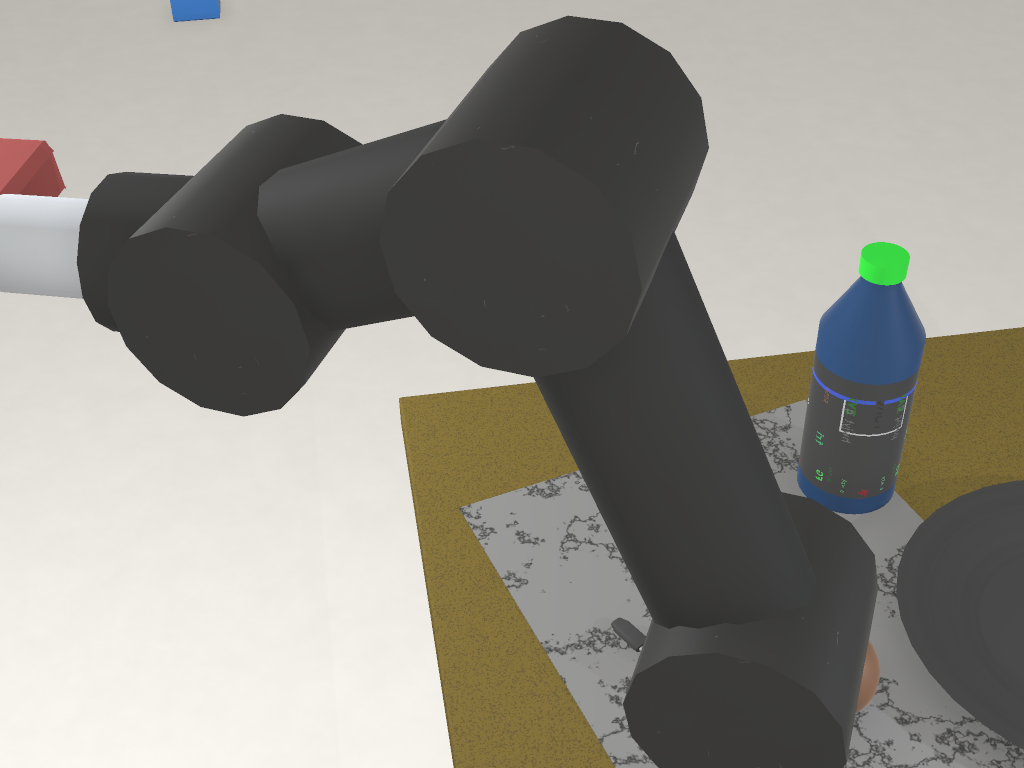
**Question:** Distance between the bottle at (862, 387) and the plug at (629, 633) please
Measure in inches. No need to be exact. Answer in JSON.
**Answer:** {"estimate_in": 9}

**Question:** Find the distance between point (99, 228) and point (911, 357). Measure in inches. No need to be exact. Answer in JSON.
**Answer:** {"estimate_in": 21}

**Question:** Need depth of the bottle at (862, 387) from the camera. Measure in inches. No need to be exact. Answer in JSON.
**Answer:** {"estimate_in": 35}

**Question:** Distance, point (571, 56) to point (825, 269) in inches? No need to be exact. Answer in JSON.
**Answer:** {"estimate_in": 97}

**Question:** Which has the lower depth value, point (571, 56) or the plug at (629, 633)? Answer in JSON.
**Answer:** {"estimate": "point (571, 56)"}

**Question:** How far is point (911, 357) from where the picture was taken in inches? No need to be exact. Answer in JSON.
**Answer:** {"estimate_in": 35}

**Question:** For this photo, is point (274, 111) or point (825, 269) closer to the camera? Answer in JSON.
**Answer:** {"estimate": "point (825, 269)"}

